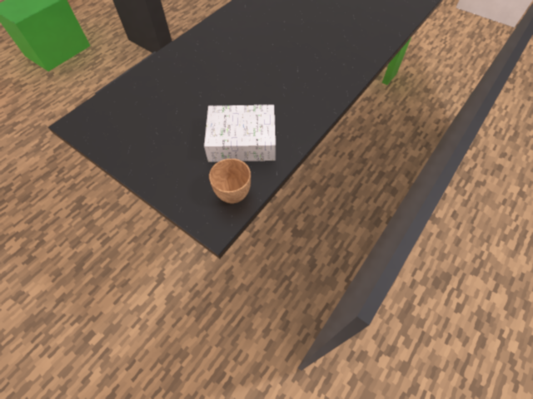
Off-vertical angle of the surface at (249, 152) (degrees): 0°
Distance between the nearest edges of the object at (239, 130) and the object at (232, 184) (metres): 0.051 metres
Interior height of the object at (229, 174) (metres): 0.074 metres
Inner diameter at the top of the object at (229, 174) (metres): 0.101 metres
